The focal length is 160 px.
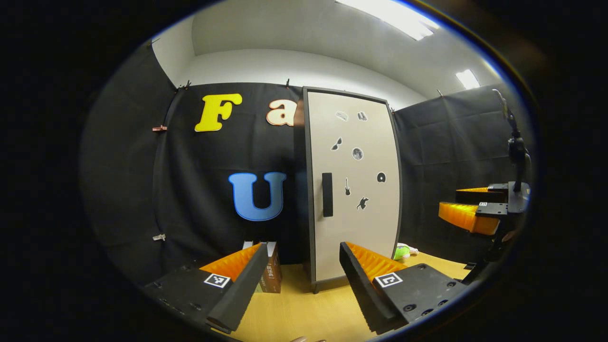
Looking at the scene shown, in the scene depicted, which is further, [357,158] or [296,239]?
[296,239]

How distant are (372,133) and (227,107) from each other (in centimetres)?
90.5

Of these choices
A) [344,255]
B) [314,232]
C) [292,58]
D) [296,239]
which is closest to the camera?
[344,255]

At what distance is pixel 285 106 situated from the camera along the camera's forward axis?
0.995 meters

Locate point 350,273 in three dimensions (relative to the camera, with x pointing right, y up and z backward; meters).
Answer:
(0.041, -0.097, -0.097)

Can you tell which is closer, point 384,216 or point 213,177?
point 384,216

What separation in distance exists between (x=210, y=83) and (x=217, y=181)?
872 millimetres

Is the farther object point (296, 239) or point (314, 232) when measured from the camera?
point (296, 239)

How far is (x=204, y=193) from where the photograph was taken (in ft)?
2.494

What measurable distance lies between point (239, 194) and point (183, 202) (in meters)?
0.380

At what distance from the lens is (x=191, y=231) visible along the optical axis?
27.06 inches

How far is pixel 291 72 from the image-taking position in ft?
3.570

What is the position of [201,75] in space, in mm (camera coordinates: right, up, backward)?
(-875, 967, -831)

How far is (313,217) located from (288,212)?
465 millimetres

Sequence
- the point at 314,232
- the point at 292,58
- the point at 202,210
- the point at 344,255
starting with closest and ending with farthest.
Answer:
1. the point at 344,255
2. the point at 314,232
3. the point at 202,210
4. the point at 292,58

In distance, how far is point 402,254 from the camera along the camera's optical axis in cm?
54.3

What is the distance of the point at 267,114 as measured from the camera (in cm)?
94.8

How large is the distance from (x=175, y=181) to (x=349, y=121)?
100.1 centimetres

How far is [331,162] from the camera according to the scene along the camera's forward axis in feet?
1.619

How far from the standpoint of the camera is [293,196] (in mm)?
930

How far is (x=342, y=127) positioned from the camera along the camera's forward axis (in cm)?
51.2

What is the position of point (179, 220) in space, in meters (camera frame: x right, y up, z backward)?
(-0.756, -0.331, -0.665)

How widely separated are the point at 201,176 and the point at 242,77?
3.082 feet
